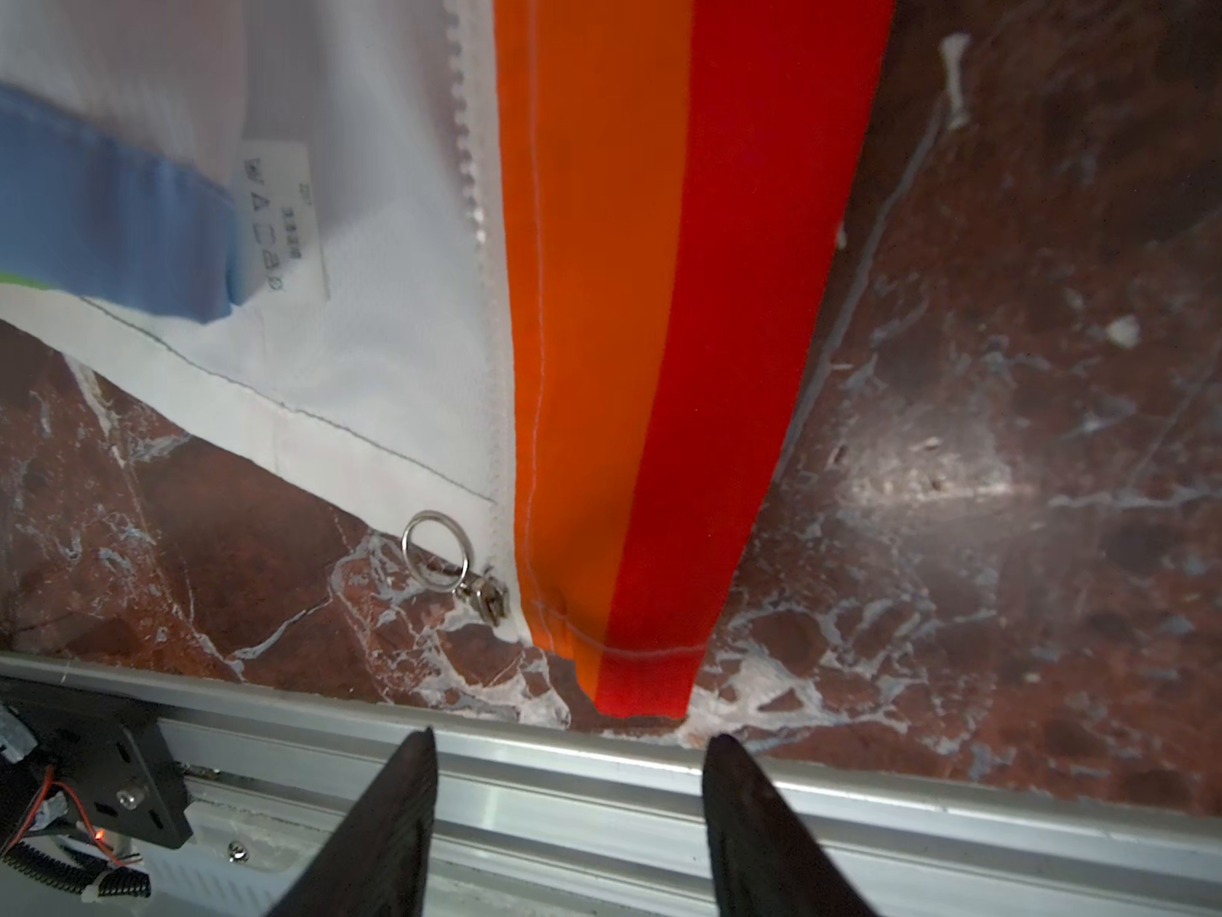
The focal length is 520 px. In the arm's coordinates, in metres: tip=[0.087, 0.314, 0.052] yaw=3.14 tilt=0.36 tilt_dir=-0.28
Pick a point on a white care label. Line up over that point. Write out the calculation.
White care label: at (282, 230)
Spot straight below the gripper: (598, 651)
Gap right in the image ≈ -0.080 m
Gap up in the image ≈ 0.085 m
Image right, in the arm's axes = (cos(yaw), sin(yaw)) = (cos(3.14), sin(3.14)) = (-1.000, 0.002)
Image up, in the arm's axes = (-sin(yaw), cos(yaw)) = (-0.002, -1.000)
Move = gap right · image right + gap up · image up = -0.080 · (-1.000, 0.002) + 0.085 · (-0.002, -1.000) = (0.080, -0.085) m
Target = tip + move = (0.087, 0.314) + (0.080, -0.085) = (0.167, 0.229) m
Distance to move = √(0.080² + (-0.085)²) = 0.117 m
Lined up to begin with (within 0.02 m)? 0.117 ≥ 0.02, so no
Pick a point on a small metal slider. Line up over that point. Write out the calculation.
Small metal slider: at (488, 598)
Spot straight below the gripper: (598, 651)
Gap right in the image ≈ -0.035 m
Gap up in the image ≈ -0.002 m
Image right, in the arm's axes = (cos(yaw), sin(yaw)) = (cos(3.14), sin(3.14)) = (-1.000, 0.002)
Image up, in the arm's axes = (-sin(yaw), cos(yaw)) = (-0.002, -1.000)
Move = gap right · image right + gap up · image up = -0.035 · (-1.000, 0.002) + (-0.002) · (-0.002, -1.000) = (0.035, 0.002) m
Target = tip + move = (0.087, 0.314) + (0.035, 0.002) = (0.122, 0.316) m
Distance to move = √(0.035² + 0.002²) = 0.035 m
Lined up to begin with (within 0.02 m)? 0.035 ≥ 0.02, so no
